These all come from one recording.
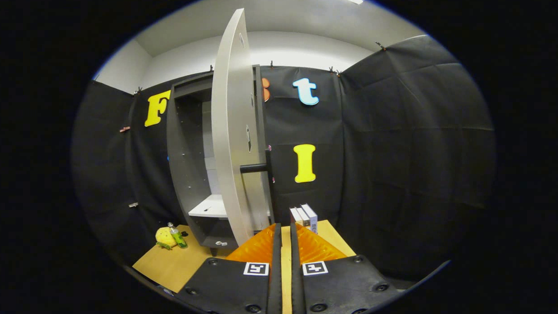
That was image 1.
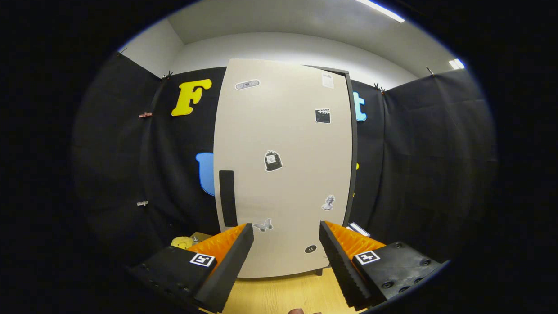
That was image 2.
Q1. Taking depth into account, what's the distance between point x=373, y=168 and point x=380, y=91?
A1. roughly 0.779 m

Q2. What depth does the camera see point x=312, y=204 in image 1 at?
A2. roughly 1.097 m

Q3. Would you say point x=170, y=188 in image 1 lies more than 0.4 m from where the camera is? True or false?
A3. true

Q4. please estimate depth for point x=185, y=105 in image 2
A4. roughly 0.737 m

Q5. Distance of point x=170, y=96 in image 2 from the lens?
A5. roughly 0.713 m

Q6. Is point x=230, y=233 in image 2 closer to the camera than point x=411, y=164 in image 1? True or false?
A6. true

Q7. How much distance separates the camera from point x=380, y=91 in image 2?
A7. roughly 0.936 m

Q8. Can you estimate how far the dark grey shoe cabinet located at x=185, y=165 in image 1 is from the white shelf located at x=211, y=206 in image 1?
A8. roughly 0.243 m

